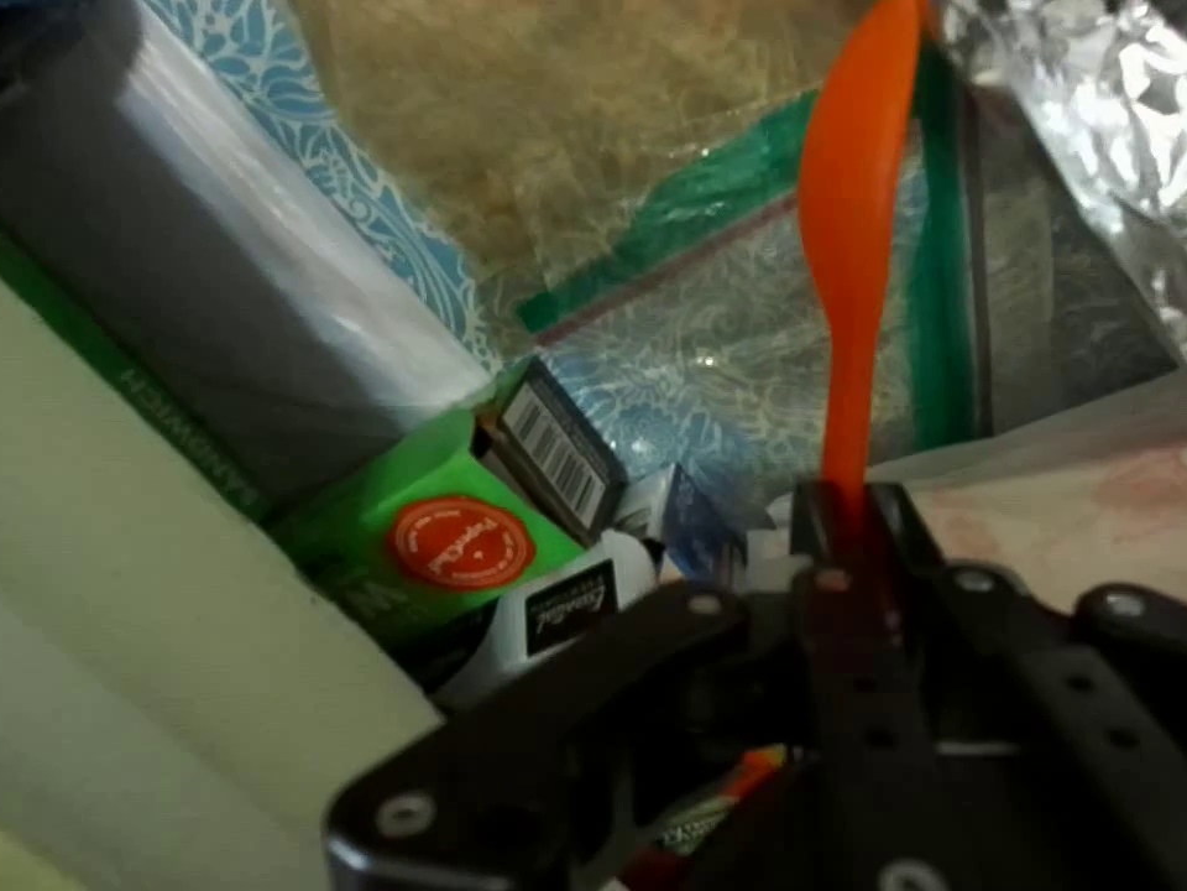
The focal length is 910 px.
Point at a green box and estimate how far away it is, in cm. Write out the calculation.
Pixel: (419, 536)
Opposite edges: (375, 462), (472, 609)
Size in pixels = sqrt((472 - 375)**2 + (609 - 462)**2) = 176 px
Physical size ~ 4.8 cm
Depth = focal length * physical size / size in pixels = 910 * 4.8 / 176 = 24.8 cm
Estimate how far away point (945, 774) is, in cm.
8.4
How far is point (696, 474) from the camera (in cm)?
27.8
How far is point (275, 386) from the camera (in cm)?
27.7
